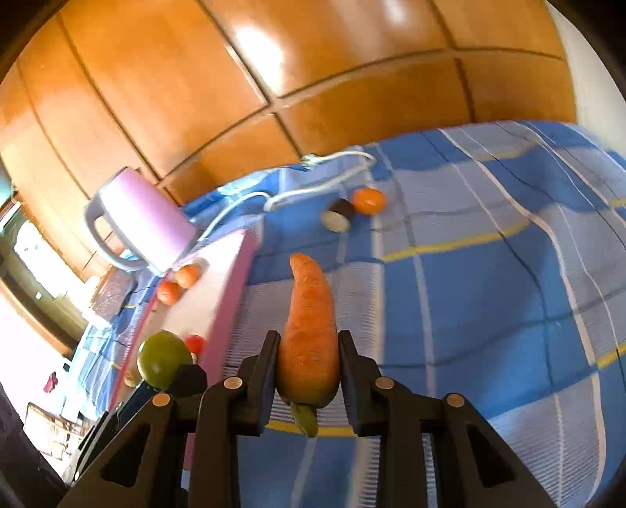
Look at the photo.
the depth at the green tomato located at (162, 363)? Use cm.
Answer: It's 10.2 cm away.
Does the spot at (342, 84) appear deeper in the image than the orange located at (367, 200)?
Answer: Yep
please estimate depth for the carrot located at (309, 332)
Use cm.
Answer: Approximately 10.6 cm.
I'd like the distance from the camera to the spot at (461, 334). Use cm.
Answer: Its depth is about 13.9 cm.
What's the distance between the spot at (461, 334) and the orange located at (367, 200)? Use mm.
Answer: Estimated: 186 mm.
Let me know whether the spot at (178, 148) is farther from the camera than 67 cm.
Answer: Nope
